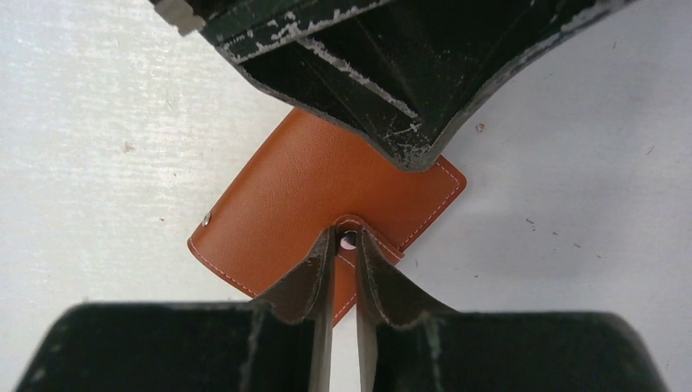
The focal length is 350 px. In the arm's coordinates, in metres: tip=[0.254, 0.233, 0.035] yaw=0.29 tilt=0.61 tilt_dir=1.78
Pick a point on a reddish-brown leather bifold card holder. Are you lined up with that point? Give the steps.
Reddish-brown leather bifold card holder: pixel (316, 181)
Spot straight below the gripper: (342, 216)
Gap right in the picture: about -0.012 m
Gap up in the picture: about 0.022 m
Picture right, in the arm's axes = (cos(yaw), sin(yaw)) = (cos(0.29), sin(0.29)) = (0.958, 0.286)
Picture up, in the arm's axes = (-sin(yaw), cos(yaw)) = (-0.286, 0.958)
Move = gap right * picture right + gap up * picture up = -0.012 * (0.958, 0.286) + 0.022 * (-0.286, 0.958) = (-0.018, 0.018) m
New position = tip + move = (0.254, 0.233) + (-0.018, 0.018) = (0.236, 0.251) m
Length of the move = sqrt((-0.018)^2 + 0.018^2) = 0.025 m
Lined up (within 0.02 m)? 0.025 >= 0.02, so no
